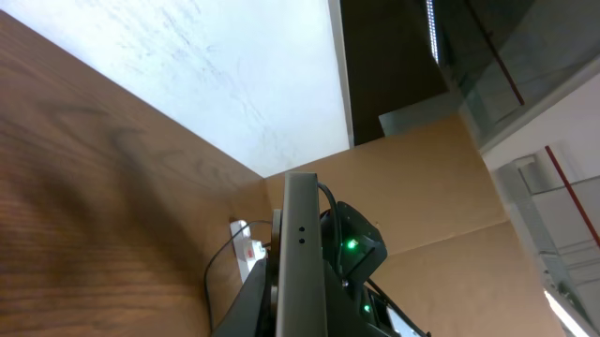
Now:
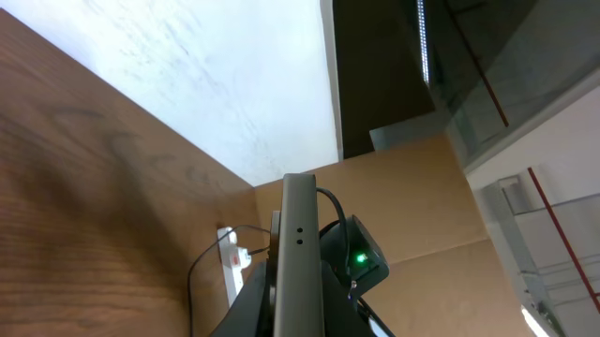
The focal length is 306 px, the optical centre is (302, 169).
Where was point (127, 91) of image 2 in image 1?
[129, 86]
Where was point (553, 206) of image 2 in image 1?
[573, 184]
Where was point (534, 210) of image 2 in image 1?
[553, 189]
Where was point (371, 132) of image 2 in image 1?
[381, 117]
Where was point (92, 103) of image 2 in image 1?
[93, 100]
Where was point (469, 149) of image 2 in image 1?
[483, 129]
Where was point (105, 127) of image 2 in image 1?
[109, 124]
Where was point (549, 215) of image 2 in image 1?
[569, 194]
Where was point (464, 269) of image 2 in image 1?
[483, 253]
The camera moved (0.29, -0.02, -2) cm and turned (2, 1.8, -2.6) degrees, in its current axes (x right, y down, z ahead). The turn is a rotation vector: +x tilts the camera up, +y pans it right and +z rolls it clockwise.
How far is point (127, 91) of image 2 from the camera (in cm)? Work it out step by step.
Match in image 1: (129, 86)
Lens distortion: small
Corrected for the turn = (129, 86) rotated by (-2, -1.8, 2.6) degrees = (122, 88)
Parallax in x = 122 - 127 = -5 px, too small to triangulate
Estimated depth ≈ 51.9 cm
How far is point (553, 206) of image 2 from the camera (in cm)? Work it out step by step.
Match in image 1: (573, 184)
Lens distortion: small
Corrected for the turn = (573, 184) rotated by (-2, -1.8, 2.6) degrees = (556, 206)
Parallax in x = 556 - 553 = 3 px, too small to triangulate
Estimated depth ≈ 266.5 cm
